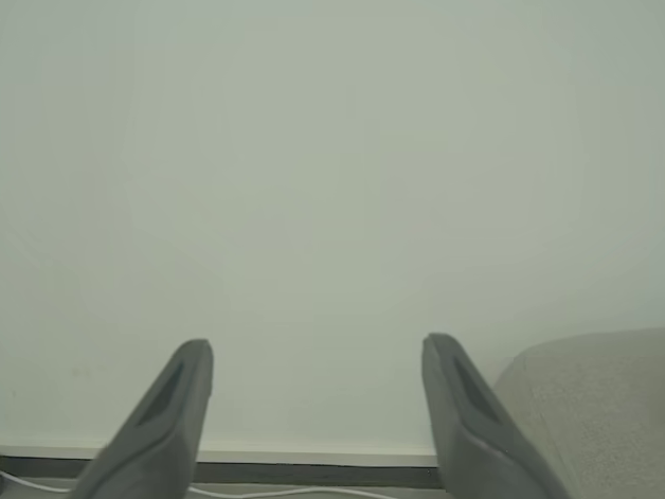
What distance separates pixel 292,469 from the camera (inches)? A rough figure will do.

31

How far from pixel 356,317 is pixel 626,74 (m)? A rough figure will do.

0.40

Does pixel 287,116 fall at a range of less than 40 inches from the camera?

yes

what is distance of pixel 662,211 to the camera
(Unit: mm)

605

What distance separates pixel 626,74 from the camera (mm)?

558

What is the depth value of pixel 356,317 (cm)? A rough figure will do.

69

